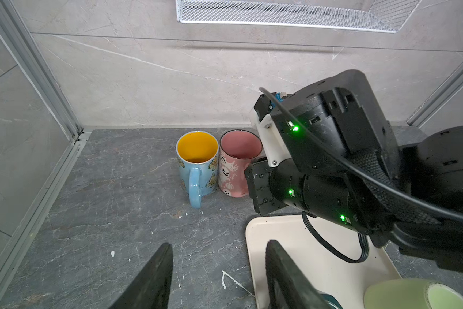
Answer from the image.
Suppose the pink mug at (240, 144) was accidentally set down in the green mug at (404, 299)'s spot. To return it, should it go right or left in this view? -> Left
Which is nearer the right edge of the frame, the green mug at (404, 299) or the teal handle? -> The green mug
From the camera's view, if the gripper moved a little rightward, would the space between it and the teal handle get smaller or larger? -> Larger
